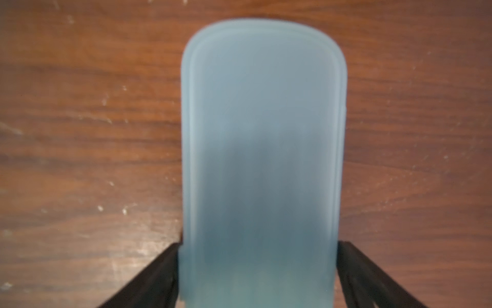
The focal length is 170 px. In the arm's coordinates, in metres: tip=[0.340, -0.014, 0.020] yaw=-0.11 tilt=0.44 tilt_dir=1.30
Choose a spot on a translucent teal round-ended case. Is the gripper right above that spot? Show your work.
Translucent teal round-ended case: pixel (260, 134)
Spot straight below the gripper: (254, 253)
Error right in the picture ≈ 0.001 m
Error up in the picture ≈ 0.060 m
Picture right, in the arm's axes = (cos(yaw), sin(yaw)) = (cos(-0.11), sin(-0.11)) = (0.994, -0.110)
Picture up, in the arm's axes = (-sin(yaw), cos(yaw)) = (0.110, 0.994)
Move = error right × picture right + error up × picture up = 0.001 × (0.994, -0.110) + 0.060 × (0.110, 0.994) = (0.008, 0.060) m
Target = tip + move = (0.340, -0.014) + (0.008, 0.060) = (0.348, 0.046) m
Length of the move = √(0.008² + 0.060²) = 0.061 m
Lined up (within 0.02 m)? 0.061 ≥ 0.02, so no
